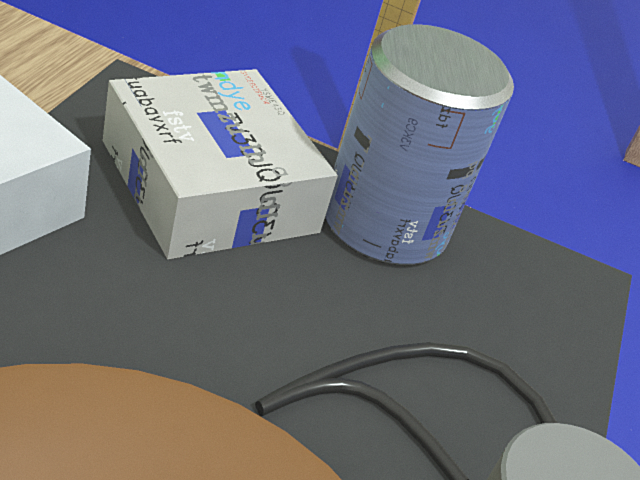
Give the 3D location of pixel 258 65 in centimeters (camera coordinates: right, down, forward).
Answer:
(-13.9, -39.5, 213.2)

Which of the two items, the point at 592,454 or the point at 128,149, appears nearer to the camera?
the point at 592,454

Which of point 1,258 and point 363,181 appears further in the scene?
point 363,181

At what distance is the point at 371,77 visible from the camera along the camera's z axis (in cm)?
46.1

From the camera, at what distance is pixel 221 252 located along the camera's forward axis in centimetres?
48.7

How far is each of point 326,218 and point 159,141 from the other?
103 millimetres

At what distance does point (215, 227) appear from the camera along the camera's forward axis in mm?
474

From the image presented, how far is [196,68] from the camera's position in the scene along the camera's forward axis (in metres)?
2.06

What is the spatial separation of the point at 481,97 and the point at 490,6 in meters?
2.34

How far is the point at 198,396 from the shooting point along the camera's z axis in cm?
38.8

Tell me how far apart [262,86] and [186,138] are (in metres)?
0.07

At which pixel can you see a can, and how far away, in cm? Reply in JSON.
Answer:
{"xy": [415, 142], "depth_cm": 45.7}

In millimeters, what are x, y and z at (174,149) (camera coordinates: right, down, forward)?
(-73, -46, 474)

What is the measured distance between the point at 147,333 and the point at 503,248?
0.22m

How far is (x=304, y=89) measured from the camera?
210.1cm

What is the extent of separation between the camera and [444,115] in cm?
44.5

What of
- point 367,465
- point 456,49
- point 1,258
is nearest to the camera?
point 367,465

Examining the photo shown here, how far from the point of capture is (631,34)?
9.044 ft
